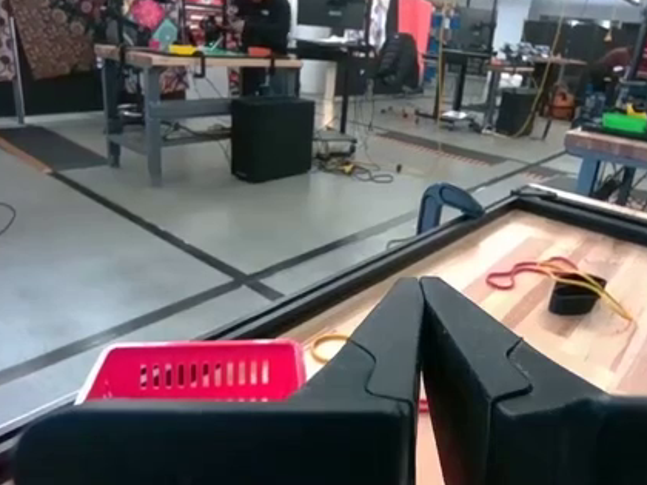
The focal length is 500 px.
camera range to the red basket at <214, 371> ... 29.4 centimetres.
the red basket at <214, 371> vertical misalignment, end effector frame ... 13.1 centimetres down.
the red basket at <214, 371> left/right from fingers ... 10.7 centimetres left.
